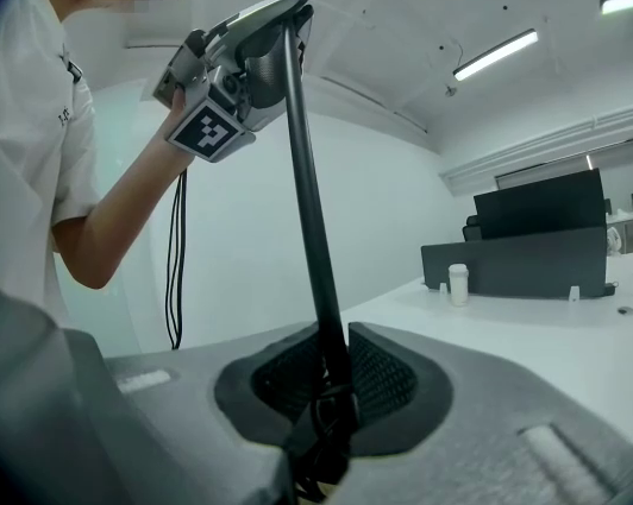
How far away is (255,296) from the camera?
1342 mm

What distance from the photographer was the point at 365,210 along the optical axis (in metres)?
1.857

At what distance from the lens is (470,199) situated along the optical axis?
2655 mm

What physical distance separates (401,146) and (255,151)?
2158 millimetres

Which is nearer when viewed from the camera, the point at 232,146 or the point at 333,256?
the point at 232,146

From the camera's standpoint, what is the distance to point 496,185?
7.132ft

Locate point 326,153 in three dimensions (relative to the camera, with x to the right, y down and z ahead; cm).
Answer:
(9.2, -100.9, 167.5)

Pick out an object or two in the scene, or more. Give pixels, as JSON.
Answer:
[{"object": "thin stem", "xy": [306, 171]}]

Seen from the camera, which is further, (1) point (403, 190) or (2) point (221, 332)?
(1) point (403, 190)

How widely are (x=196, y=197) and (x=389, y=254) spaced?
1.958m

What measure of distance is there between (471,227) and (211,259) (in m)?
3.229

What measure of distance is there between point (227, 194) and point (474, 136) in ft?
13.494

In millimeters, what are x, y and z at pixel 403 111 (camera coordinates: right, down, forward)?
(1704, -2799, 2687)

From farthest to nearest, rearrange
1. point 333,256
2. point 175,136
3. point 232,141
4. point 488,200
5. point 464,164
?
1. point 464,164
2. point 333,256
3. point 488,200
4. point 232,141
5. point 175,136

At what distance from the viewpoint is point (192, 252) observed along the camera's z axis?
3.812ft

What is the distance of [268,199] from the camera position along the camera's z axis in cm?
140.9

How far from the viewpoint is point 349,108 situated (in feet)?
6.914

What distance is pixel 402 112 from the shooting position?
2.668m
